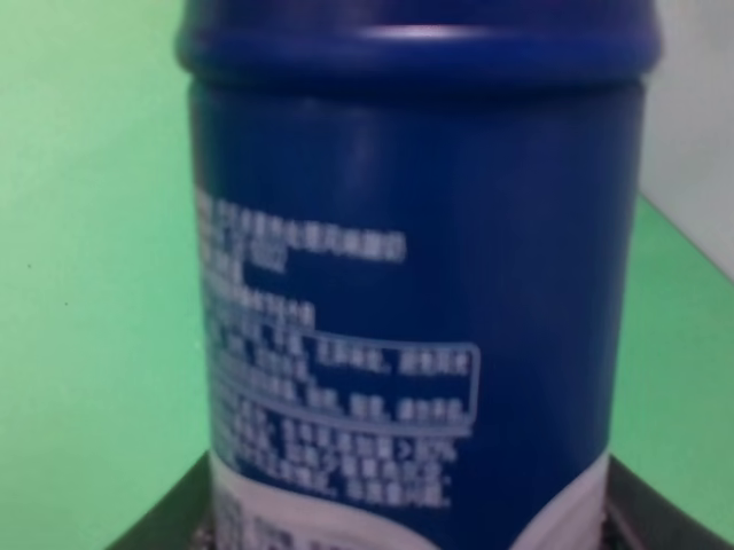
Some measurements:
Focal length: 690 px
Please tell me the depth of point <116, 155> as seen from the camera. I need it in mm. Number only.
395
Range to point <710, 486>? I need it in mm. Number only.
95
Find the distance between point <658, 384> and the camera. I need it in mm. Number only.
425
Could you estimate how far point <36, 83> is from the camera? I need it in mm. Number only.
403
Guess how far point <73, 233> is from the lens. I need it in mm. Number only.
363
